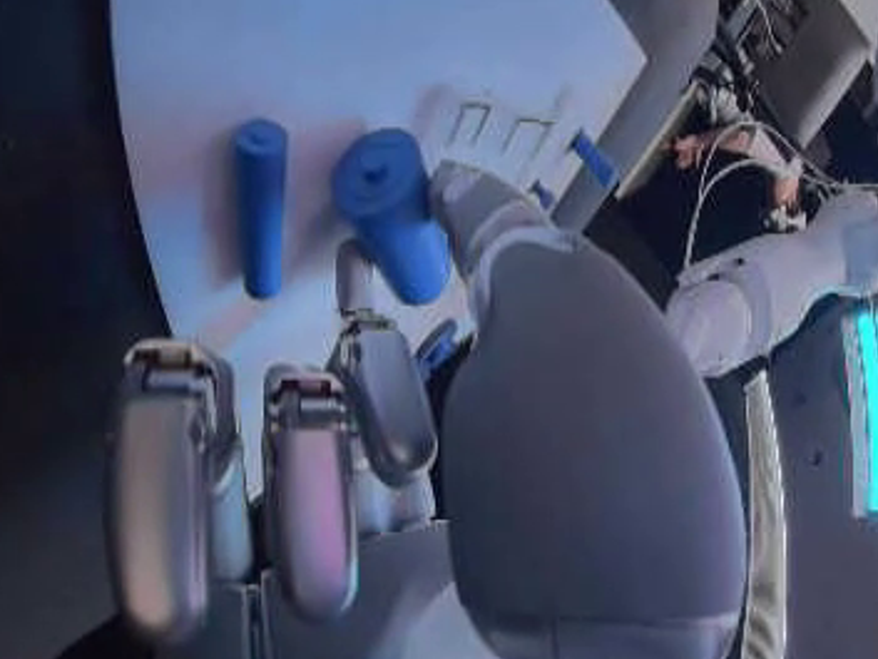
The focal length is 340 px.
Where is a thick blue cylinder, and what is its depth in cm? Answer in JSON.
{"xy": [259, 147], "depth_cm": 7.4}
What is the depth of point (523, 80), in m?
0.153
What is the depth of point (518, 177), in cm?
21.6
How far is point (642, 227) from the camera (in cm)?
215.9
